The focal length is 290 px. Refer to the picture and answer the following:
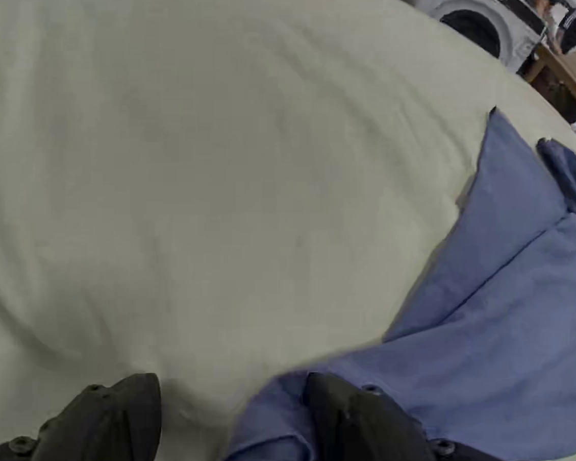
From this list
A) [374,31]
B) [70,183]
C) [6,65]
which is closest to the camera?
[70,183]

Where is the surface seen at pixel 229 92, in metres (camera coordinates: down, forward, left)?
(-0.087, 0.168, 0.033)

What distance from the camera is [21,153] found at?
10.8 centimetres

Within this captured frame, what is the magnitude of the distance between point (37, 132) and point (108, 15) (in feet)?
0.576

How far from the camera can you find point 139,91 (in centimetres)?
15.0

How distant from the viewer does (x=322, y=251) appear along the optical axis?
0.139m

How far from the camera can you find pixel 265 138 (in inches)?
6.21

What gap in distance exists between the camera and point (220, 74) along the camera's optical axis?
176 mm

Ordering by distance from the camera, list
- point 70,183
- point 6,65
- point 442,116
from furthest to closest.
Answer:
point 442,116 > point 6,65 > point 70,183

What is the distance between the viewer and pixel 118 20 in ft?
0.627

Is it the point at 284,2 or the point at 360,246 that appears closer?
the point at 360,246

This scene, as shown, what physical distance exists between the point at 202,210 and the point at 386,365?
126 mm

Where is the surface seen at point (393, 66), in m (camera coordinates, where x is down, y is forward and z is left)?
(-0.169, 0.266, -0.117)

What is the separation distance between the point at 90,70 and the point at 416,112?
0.257 m

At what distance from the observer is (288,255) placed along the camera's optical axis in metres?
0.133

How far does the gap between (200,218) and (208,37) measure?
0.563ft

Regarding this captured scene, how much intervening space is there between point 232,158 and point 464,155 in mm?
196

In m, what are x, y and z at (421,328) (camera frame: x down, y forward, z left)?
(0.057, 0.162, -0.083)

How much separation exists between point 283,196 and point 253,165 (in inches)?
0.89

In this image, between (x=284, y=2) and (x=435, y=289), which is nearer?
(x=435, y=289)

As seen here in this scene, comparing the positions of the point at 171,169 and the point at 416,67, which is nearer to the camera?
the point at 171,169

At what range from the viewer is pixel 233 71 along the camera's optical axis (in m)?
0.181

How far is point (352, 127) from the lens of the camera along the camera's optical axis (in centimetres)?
18.5
